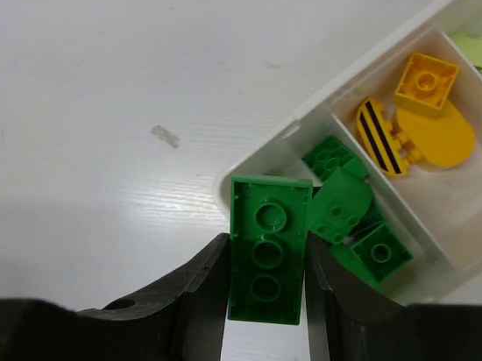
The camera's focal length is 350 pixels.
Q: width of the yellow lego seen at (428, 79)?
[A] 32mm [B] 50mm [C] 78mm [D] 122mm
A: A
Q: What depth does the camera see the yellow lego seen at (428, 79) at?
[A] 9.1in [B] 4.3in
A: A
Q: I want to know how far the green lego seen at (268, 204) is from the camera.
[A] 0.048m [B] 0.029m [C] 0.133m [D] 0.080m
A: C
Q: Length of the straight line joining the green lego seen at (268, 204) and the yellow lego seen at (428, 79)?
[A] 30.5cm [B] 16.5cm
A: B
